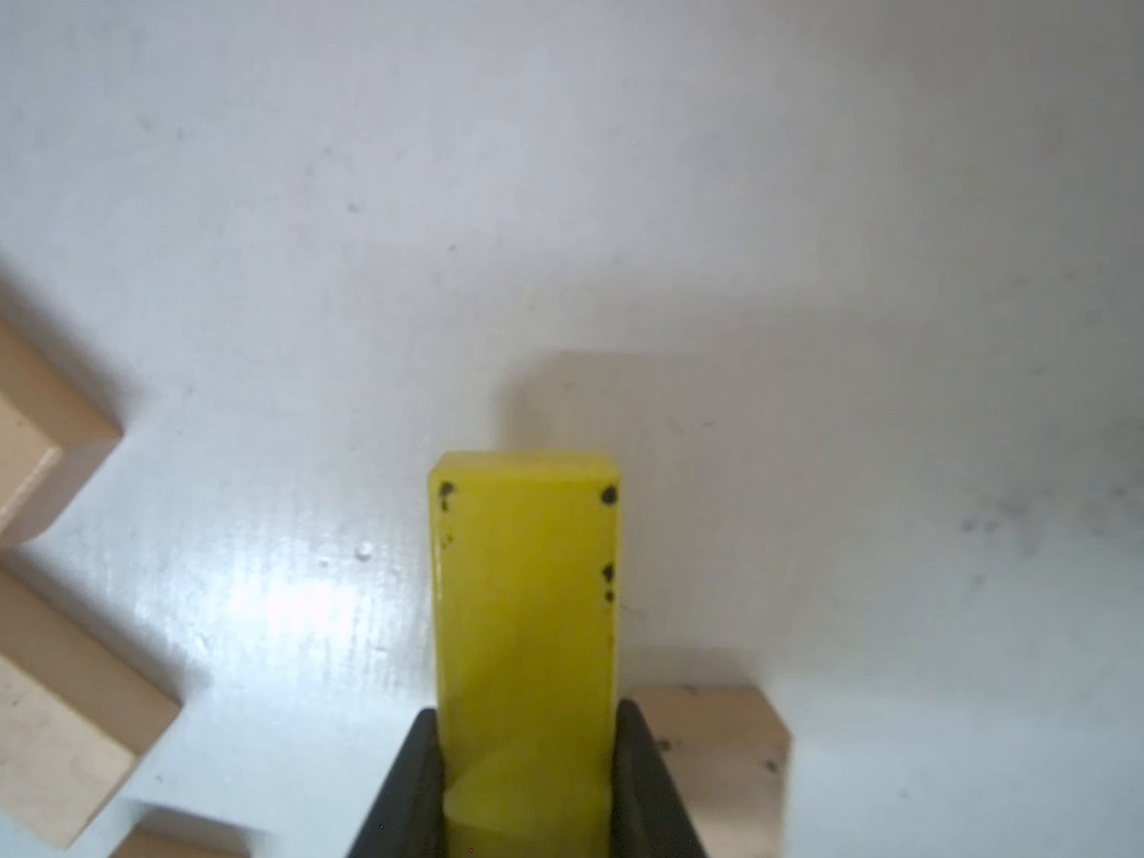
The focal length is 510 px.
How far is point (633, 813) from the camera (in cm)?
7.1
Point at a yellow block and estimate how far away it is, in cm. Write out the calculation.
Location: (526, 512)
Endpoints: (438, 683), (615, 683)
Size in the image = 615 - 438 = 177 px
Actual size ≈ 2.7 cm
Depth = focal length × actual size / size in the image = 510 × 2.7 / 177 = 7.8 cm
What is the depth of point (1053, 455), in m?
0.105
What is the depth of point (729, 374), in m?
0.101
